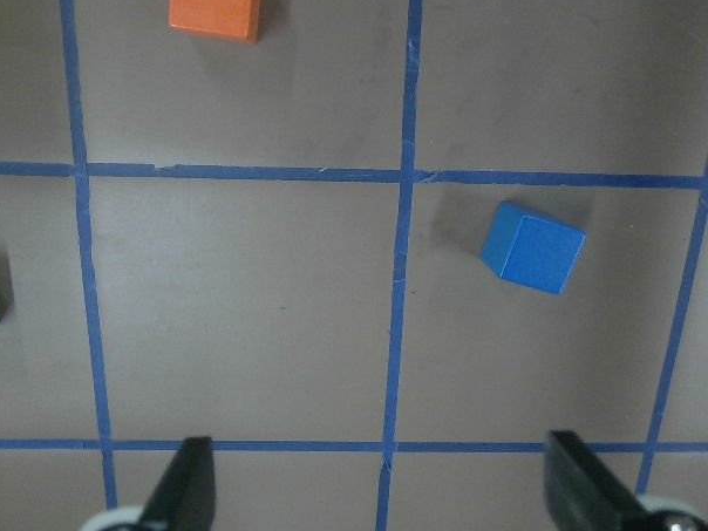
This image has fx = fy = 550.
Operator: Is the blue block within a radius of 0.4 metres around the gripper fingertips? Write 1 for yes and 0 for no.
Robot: 1
